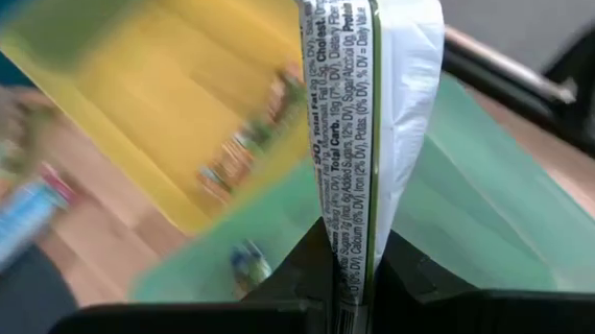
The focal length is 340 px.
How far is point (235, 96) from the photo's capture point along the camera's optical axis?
317mm

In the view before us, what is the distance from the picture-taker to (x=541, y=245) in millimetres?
245

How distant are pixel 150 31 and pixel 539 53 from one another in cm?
37.3

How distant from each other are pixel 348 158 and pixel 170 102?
29.3 cm

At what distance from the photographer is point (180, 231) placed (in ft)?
0.943

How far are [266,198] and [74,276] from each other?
0.173 m

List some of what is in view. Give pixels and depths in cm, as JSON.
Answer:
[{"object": "held bar", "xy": [354, 106], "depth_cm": 6.4}]

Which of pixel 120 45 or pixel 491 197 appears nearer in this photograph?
pixel 491 197

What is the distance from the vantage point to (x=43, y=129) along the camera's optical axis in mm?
331

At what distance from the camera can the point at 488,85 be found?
0.276 metres

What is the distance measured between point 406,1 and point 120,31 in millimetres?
369

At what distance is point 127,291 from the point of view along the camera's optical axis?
278mm

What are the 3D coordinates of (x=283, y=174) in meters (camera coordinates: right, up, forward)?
(-0.011, -0.007, 0.288)

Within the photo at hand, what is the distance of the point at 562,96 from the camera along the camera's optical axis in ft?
0.853

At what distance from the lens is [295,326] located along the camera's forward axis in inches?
1.33

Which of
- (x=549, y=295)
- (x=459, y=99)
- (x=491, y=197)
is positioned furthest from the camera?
(x=459, y=99)

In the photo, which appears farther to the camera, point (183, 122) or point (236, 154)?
point (183, 122)

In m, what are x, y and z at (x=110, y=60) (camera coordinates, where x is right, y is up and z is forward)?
(-0.188, 0.108, 0.347)
